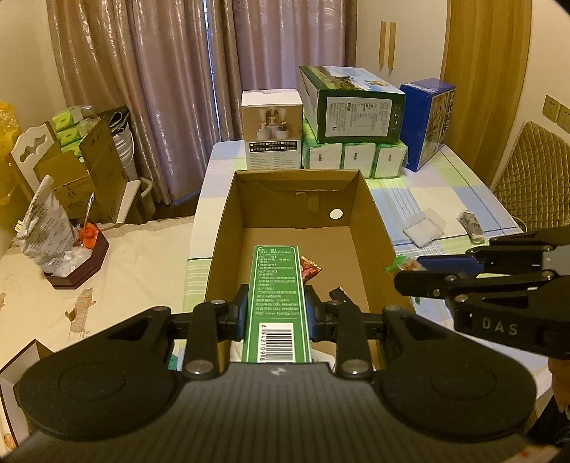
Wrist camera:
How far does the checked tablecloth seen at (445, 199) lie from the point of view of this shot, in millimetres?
574 mm

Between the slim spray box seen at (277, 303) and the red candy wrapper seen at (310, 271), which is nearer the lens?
the slim spray box

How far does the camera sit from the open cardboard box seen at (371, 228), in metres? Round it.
0.38 m

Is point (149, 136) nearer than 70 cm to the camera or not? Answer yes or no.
no

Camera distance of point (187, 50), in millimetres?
1184 mm

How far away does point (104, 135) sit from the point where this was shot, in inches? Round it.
40 in

